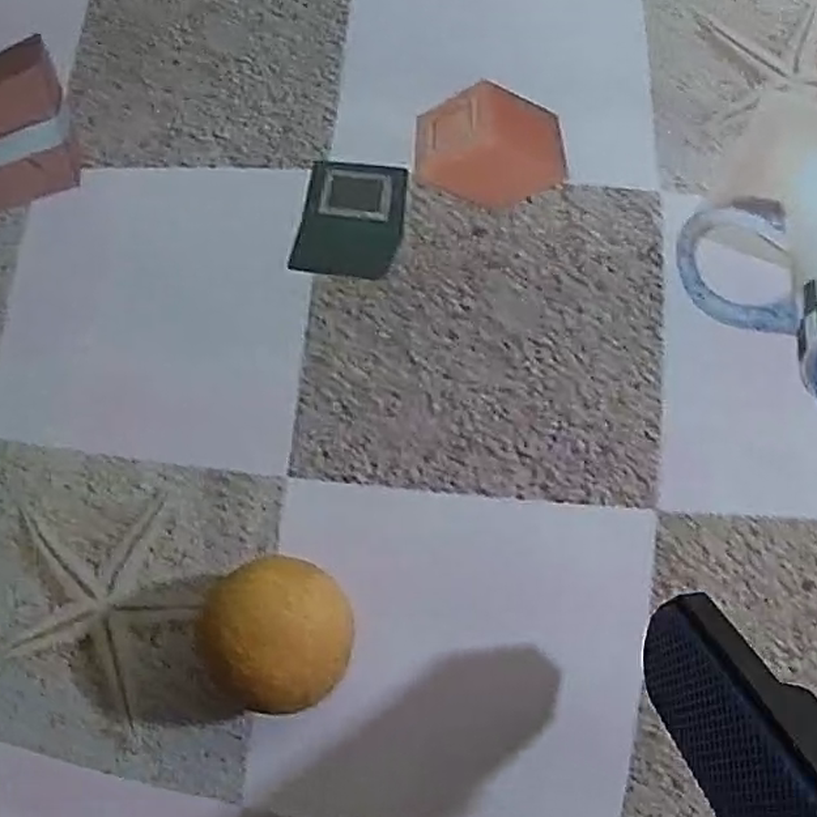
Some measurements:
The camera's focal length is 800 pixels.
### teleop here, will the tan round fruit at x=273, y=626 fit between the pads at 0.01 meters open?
No.

